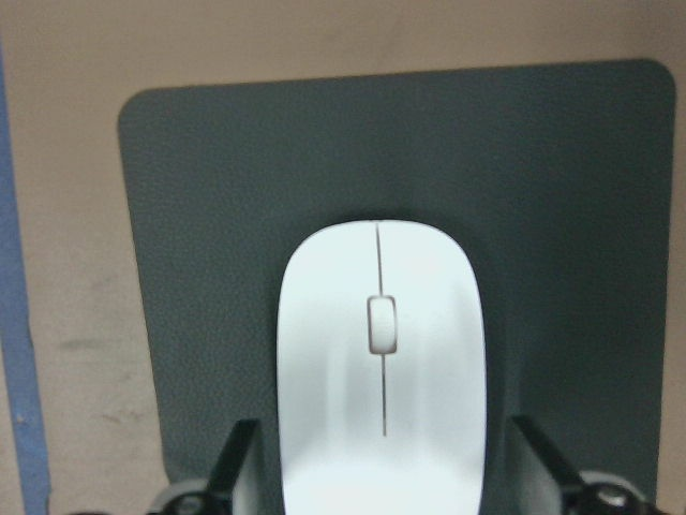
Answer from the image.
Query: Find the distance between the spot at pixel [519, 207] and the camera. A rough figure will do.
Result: 15 cm
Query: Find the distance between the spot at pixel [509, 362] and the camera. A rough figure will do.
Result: 16 cm
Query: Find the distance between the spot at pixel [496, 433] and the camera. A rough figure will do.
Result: 16 cm
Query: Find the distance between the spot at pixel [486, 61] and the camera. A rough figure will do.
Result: 15 cm
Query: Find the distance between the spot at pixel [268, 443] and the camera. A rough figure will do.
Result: 16 cm
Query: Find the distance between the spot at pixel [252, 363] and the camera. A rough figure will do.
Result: 16 cm
